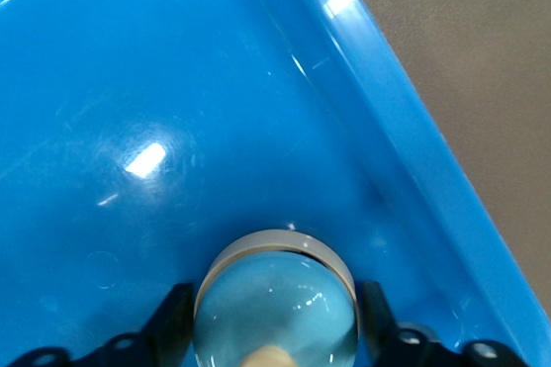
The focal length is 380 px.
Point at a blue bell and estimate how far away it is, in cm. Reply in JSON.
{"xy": [276, 320], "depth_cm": 11.9}
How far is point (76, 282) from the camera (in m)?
0.156
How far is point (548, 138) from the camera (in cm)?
14.7
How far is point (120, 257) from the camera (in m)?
0.154
